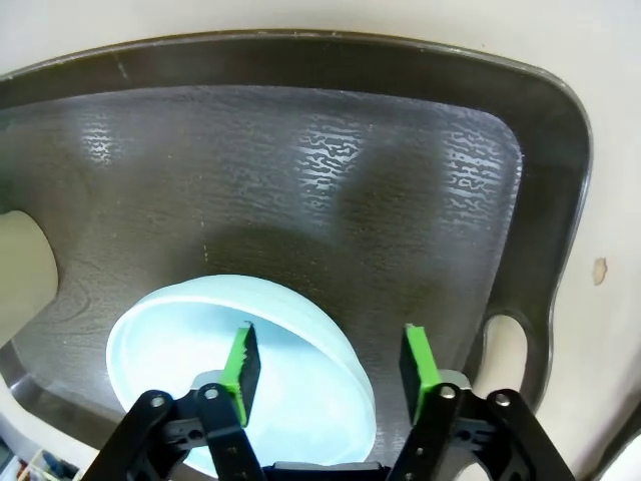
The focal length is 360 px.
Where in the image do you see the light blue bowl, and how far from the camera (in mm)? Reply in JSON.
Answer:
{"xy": [171, 351], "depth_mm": 177}

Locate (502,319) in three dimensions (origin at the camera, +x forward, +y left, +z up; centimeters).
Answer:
(15.3, -8.2, -3.3)

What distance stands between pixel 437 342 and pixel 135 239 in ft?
0.528

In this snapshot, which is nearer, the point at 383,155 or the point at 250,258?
the point at 383,155

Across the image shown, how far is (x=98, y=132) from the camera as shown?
0.149m

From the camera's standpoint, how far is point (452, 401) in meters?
0.108

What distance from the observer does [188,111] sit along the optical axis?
141 millimetres

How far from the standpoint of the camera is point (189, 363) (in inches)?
7.28

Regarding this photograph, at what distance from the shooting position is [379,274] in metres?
0.160

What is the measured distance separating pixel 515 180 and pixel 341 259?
8.2 centimetres

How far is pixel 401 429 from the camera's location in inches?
7.90

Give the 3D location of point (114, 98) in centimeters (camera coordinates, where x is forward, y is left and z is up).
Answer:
(14.2, 9.9, 7.0)

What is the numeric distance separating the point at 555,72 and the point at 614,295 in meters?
0.119

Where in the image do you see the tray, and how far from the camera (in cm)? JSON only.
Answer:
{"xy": [351, 179], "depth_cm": 14.4}

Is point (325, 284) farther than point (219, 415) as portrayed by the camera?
Yes

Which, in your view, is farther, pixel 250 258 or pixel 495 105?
pixel 250 258

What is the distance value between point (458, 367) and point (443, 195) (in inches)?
3.66

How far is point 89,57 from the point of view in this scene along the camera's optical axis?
11.1 centimetres

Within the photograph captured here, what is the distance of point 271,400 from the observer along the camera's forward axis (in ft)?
0.601
